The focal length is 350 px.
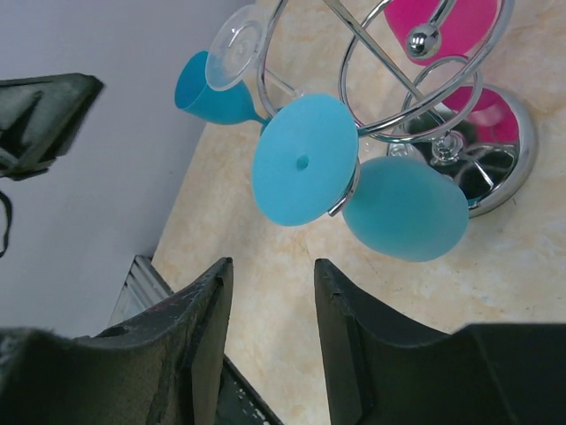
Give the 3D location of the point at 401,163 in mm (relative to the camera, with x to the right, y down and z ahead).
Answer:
(82, -36, 241)

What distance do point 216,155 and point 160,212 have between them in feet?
0.76

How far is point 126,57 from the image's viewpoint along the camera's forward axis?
0.64m

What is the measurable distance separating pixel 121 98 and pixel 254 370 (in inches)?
21.68

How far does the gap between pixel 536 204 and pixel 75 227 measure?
76.0 cm

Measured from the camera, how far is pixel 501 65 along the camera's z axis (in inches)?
14.01

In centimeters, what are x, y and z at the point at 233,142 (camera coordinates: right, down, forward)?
(-9.2, -13.4, 64.1)

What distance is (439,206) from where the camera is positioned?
24.4 cm

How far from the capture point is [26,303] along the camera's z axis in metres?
0.69

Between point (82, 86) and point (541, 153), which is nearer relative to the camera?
point (82, 86)

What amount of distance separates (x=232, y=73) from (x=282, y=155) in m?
0.10

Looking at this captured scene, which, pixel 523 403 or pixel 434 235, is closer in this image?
pixel 523 403

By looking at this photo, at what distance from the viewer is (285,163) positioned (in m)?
0.20

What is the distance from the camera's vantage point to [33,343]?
3.3 centimetres

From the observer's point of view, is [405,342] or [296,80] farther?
[296,80]

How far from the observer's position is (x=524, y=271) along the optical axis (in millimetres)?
307

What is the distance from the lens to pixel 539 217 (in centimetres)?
30.8
